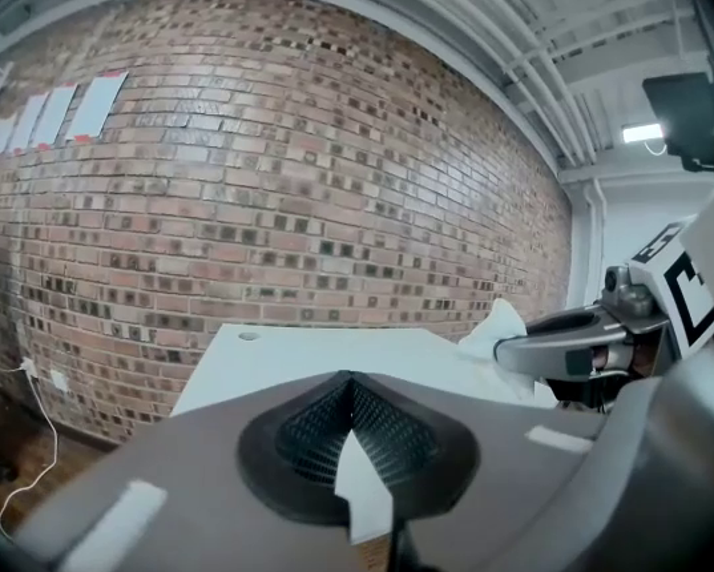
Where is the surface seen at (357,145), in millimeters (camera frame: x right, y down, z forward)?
(5, -530, 656)

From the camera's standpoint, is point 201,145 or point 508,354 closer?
point 508,354

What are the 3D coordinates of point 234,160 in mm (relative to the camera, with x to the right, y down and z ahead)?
(-386, -397, 501)

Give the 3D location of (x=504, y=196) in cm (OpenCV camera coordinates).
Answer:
(99.0, -58.1, 109.3)

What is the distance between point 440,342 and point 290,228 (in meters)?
0.690

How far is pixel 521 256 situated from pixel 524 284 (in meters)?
0.233

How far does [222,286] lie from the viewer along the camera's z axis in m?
0.553

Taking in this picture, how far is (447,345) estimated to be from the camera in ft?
2.342

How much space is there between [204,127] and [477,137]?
1.392 meters

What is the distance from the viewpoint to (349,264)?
71.6 cm

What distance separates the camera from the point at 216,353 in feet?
1.273

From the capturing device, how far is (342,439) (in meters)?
0.097

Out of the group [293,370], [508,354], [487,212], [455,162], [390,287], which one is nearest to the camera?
[508,354]

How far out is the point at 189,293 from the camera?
51.0 cm

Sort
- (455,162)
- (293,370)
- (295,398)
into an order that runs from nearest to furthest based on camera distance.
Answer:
(295,398)
(293,370)
(455,162)

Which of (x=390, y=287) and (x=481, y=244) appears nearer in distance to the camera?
(x=390, y=287)

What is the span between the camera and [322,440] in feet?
0.257

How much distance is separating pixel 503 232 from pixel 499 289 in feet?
1.219

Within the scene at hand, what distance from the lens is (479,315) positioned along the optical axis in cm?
109.8

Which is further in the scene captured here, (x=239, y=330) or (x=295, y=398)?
(x=239, y=330)

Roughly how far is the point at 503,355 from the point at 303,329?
607mm

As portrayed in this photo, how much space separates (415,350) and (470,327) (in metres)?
0.639

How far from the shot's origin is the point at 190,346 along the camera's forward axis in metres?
0.529
